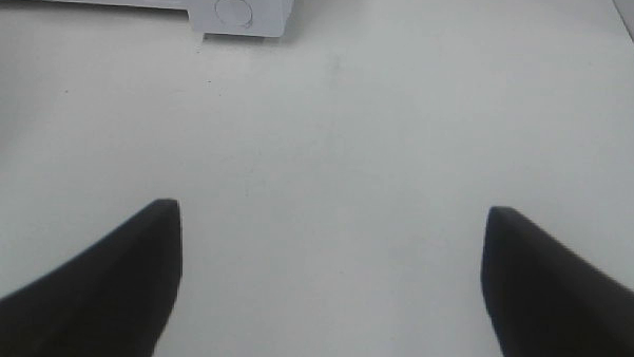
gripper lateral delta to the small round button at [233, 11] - left by 9 cm
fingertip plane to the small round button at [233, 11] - 39 cm
